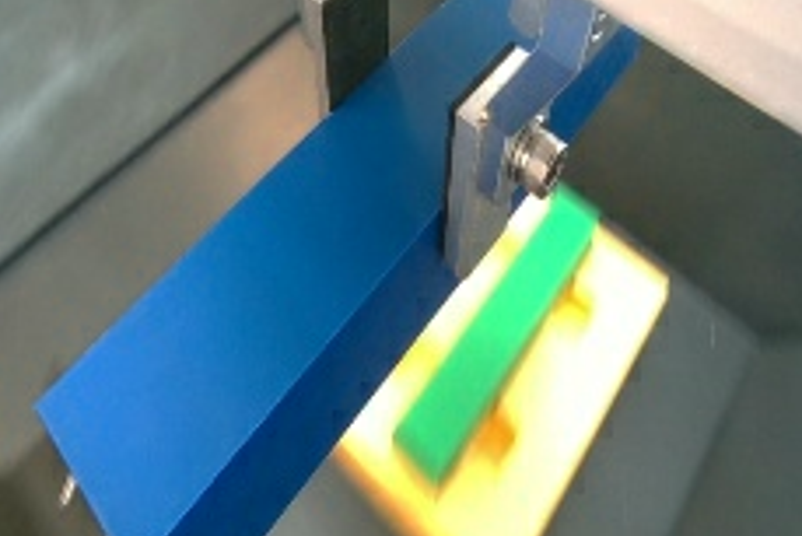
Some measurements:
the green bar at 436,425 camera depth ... 34.5 cm.
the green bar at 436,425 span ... 20.3 cm.
